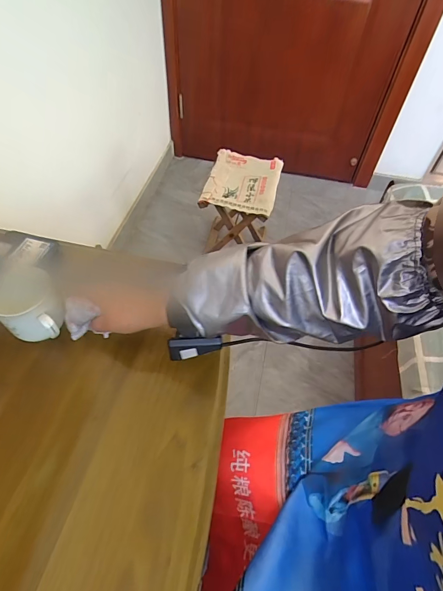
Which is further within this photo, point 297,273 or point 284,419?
point 284,419

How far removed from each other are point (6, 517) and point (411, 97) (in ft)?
5.928

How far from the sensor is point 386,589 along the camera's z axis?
0.295 m

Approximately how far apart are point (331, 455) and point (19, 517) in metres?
0.365

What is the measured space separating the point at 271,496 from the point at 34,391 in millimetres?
339

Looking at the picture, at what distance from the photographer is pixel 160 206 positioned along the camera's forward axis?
155.4 cm

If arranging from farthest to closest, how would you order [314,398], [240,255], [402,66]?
[402,66]
[314,398]
[240,255]

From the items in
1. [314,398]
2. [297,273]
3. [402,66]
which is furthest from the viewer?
[402,66]

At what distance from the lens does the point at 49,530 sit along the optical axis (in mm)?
371

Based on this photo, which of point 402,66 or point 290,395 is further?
point 402,66

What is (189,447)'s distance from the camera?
0.427 m

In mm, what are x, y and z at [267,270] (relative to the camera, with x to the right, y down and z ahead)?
(49, -27, 369)

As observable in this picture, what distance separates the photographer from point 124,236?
133.5 cm

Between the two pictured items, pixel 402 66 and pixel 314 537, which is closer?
pixel 314 537

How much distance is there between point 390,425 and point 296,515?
16.0 centimetres

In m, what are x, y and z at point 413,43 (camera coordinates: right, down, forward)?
(0.729, -0.954, 1.319)

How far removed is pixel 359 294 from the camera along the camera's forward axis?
0.314 m

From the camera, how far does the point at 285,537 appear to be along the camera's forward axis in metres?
0.414

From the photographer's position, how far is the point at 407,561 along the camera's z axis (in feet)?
0.902

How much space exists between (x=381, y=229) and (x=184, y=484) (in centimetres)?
34.3

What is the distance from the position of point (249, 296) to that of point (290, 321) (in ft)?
0.167

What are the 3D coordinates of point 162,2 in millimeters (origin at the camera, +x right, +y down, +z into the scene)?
(-174, -865, 1030)

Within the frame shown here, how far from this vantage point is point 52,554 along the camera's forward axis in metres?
0.360
